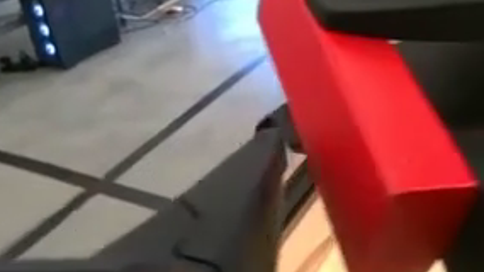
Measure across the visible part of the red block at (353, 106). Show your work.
Physical size ≈ 2.6 cm
Endpoints: (297, 128), (415, 83)
Apparent size = sqrt((415 - 297)^2 + (128 - 83)^2) = 126 px
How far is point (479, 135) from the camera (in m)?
0.123
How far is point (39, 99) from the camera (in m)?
3.023
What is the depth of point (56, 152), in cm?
245.6
